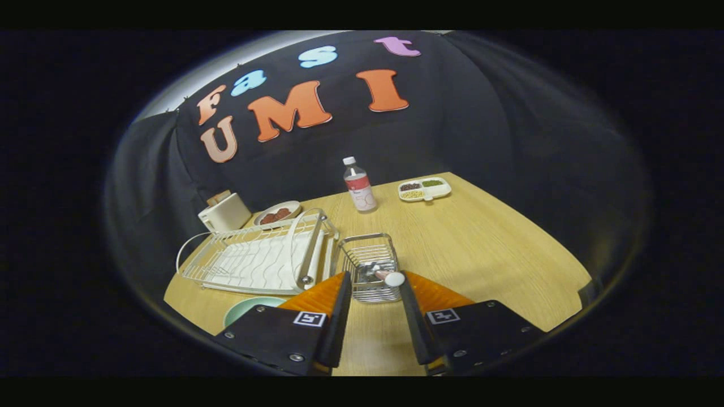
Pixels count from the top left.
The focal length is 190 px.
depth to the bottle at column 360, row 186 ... 457mm.
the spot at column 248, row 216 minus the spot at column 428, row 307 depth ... 596mm.
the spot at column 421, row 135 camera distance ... 588mm.
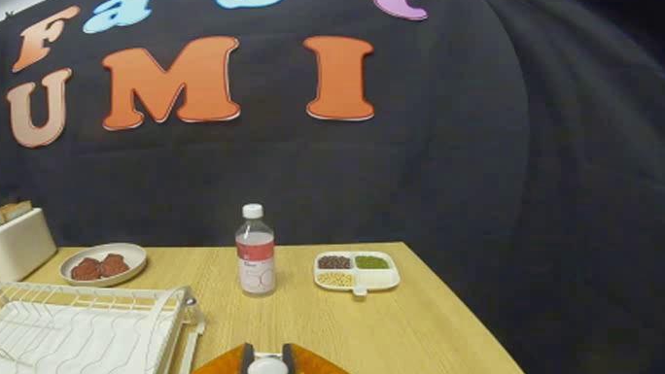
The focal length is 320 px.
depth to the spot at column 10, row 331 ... 245mm.
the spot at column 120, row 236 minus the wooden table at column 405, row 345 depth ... 244mm.
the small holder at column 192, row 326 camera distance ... 375mm.
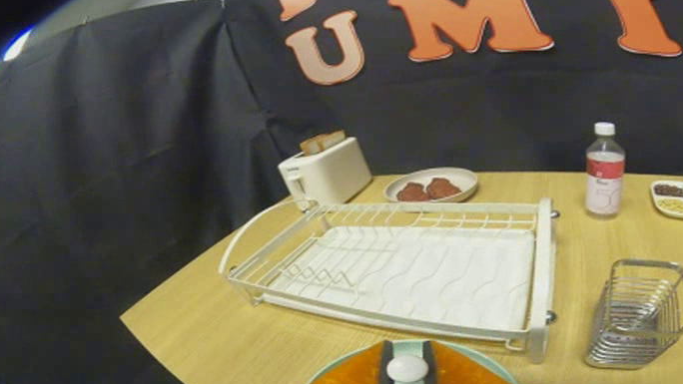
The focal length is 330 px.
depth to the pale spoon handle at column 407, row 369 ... 98mm.
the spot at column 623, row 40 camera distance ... 369mm.
